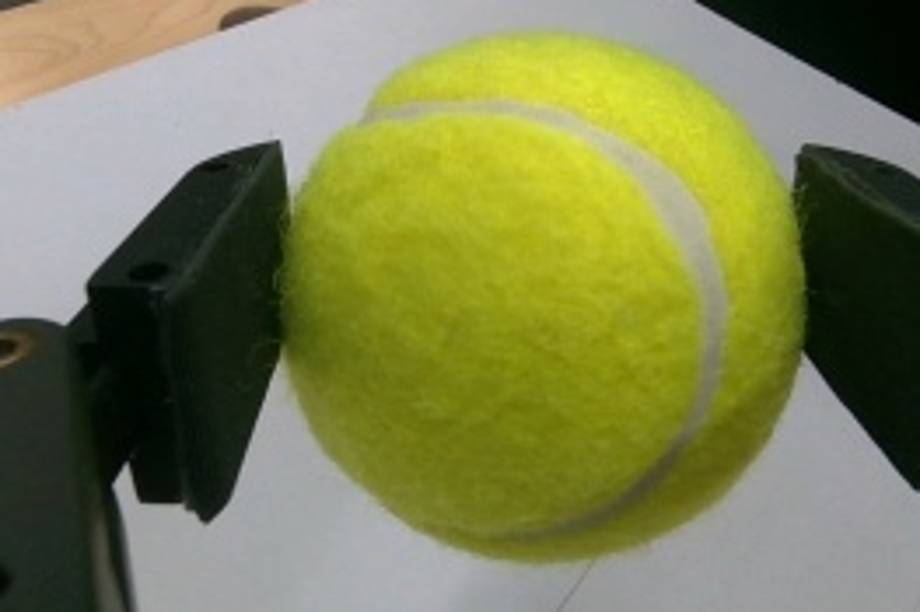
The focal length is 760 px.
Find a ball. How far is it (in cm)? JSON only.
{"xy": [543, 295], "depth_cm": 8.2}
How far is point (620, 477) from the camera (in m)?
0.09
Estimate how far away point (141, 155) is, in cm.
32.3
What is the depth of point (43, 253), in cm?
27.9
